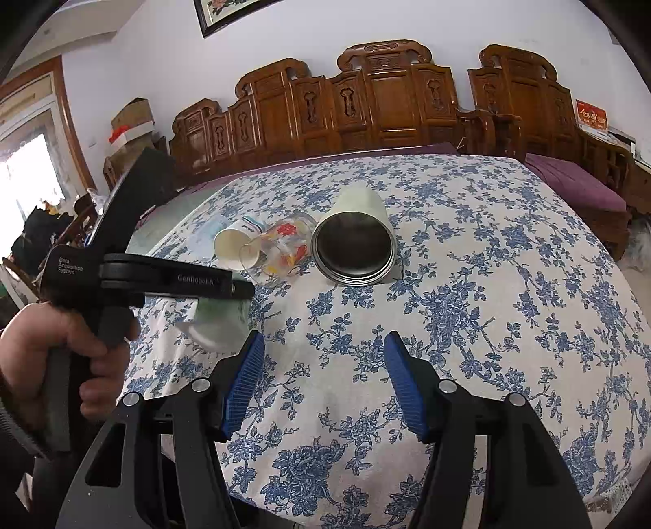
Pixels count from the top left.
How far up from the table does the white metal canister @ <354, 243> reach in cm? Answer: 9.0 cm
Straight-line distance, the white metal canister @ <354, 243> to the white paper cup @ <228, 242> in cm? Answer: 18.3 cm
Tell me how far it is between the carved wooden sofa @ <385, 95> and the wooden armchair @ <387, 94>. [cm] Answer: 1.2 cm
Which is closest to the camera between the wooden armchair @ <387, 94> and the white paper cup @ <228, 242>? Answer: the white paper cup
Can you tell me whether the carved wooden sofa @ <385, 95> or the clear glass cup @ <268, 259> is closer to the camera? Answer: the clear glass cup
